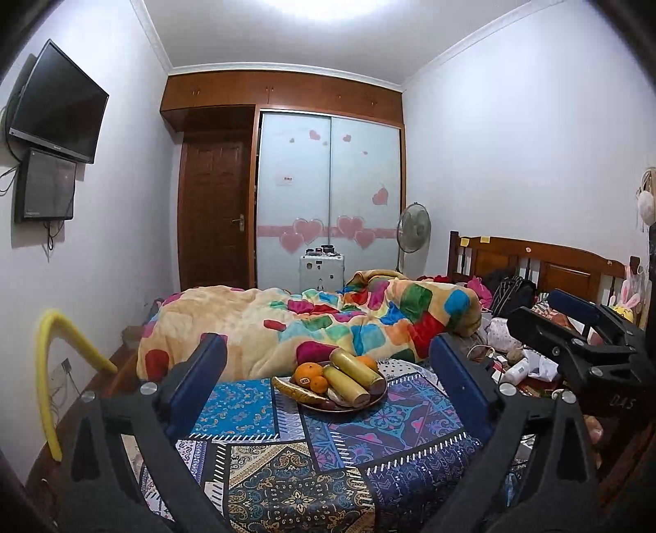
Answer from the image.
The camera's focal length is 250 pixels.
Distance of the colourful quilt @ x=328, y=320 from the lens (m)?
0.93 m from the camera.
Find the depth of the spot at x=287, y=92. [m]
The spot at x=287, y=92 sits about 1.99 m away.
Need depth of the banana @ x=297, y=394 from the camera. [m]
The camera is 0.39 m from the banana @ x=297, y=394.
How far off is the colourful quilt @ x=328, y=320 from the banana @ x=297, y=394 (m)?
About 0.55 m.
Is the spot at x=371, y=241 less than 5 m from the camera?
Yes
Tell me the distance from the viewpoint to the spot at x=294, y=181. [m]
Its depth is about 2.21 m.
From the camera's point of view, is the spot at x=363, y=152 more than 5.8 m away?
No
